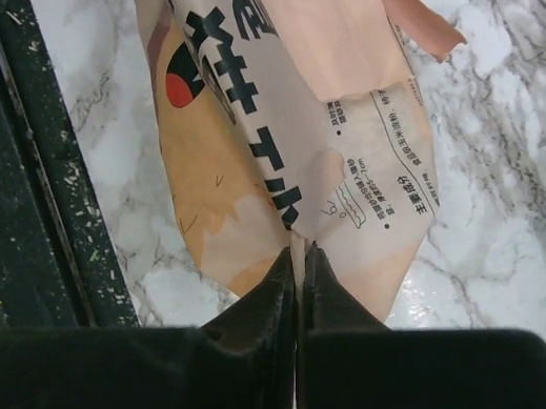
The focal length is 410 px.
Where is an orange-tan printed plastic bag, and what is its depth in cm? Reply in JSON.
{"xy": [270, 163], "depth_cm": 11.3}
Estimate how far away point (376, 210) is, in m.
0.161
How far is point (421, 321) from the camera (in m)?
0.258
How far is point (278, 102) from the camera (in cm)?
11.9
